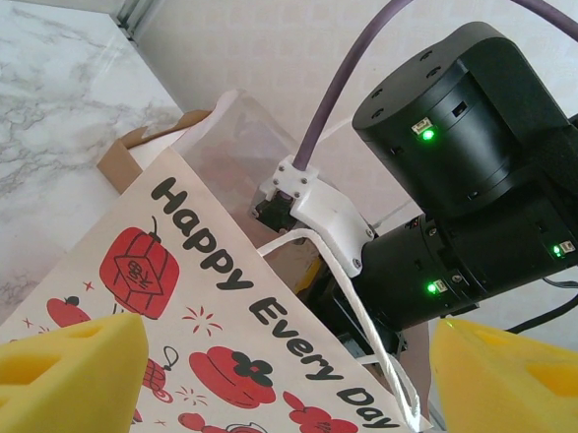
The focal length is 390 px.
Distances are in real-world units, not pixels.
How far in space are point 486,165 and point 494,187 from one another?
1.1 cm

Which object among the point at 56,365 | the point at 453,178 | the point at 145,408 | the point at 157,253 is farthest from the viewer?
the point at 145,408

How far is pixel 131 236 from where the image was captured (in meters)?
0.203

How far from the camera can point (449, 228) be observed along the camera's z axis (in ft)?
0.649

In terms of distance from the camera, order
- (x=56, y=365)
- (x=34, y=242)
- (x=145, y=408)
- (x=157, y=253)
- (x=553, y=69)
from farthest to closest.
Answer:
(x=553, y=69), (x=34, y=242), (x=145, y=408), (x=157, y=253), (x=56, y=365)

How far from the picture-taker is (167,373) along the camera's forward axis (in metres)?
0.249

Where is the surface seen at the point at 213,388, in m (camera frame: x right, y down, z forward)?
(-0.048, 0.109, 0.244)

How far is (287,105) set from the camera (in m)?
0.659

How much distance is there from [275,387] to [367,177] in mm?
469

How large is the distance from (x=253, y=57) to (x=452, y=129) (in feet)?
1.851

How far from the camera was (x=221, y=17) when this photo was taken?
65.3 centimetres

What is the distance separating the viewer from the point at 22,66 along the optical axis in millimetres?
469

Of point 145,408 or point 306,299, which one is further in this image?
point 145,408

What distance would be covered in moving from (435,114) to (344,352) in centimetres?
12.1

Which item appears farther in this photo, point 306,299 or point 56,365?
point 306,299

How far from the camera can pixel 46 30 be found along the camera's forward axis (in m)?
0.527

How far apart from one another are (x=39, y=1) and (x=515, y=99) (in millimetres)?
664

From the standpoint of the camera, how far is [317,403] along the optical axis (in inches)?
8.74

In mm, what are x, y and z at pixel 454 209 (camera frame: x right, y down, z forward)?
(76, -3, 178)

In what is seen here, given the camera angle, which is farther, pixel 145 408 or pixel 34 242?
pixel 34 242

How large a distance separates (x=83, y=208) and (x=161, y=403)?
0.255 metres

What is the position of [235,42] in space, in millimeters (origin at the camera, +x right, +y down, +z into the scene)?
(-91, -299, 658)

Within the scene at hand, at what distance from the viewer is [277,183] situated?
0.725 feet
